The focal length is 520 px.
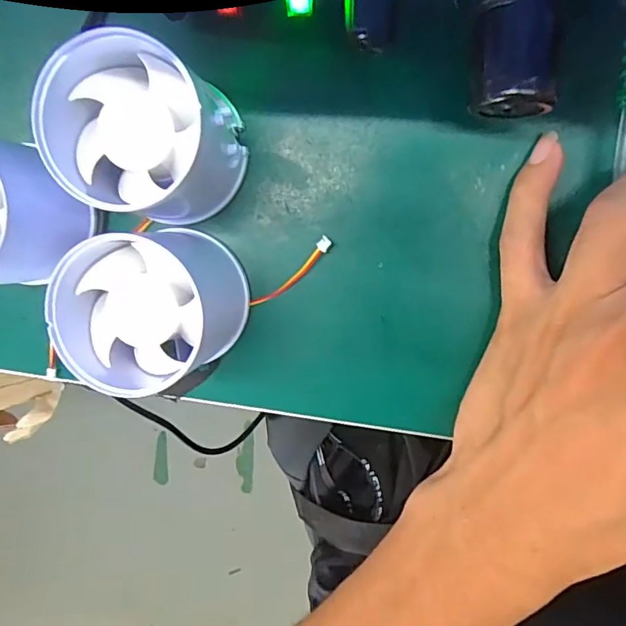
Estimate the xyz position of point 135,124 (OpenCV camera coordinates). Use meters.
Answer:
(-0.057, -0.060, 0.165)

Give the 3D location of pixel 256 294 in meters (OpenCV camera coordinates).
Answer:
(-0.023, -0.008, 0.210)

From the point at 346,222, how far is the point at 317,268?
0.84 inches

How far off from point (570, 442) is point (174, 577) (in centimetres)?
109.9

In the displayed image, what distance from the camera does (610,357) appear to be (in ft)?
0.506

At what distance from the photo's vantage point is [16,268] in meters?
0.177

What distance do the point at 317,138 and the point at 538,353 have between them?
11.2 cm

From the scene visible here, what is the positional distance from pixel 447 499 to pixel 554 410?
53 millimetres

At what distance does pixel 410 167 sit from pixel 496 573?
14.8 centimetres

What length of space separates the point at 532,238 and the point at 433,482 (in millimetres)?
99

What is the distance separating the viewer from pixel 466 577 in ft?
0.591

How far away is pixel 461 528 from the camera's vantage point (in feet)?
0.603

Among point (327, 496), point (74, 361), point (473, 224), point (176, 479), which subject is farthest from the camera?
point (176, 479)

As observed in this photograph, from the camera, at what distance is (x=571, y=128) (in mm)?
189

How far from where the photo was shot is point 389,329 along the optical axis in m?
0.210

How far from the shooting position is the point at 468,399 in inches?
7.87

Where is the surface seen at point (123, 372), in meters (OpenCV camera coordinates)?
(-0.067, 0.021, 0.183)

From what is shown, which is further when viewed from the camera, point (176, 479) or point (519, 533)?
point (176, 479)

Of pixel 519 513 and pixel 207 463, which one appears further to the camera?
pixel 207 463

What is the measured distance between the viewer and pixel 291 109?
19.8 centimetres

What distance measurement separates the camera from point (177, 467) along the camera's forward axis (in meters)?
1.014

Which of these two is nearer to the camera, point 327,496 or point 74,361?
point 74,361

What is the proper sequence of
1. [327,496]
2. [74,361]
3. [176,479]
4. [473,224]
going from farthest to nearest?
[176,479]
[327,496]
[473,224]
[74,361]
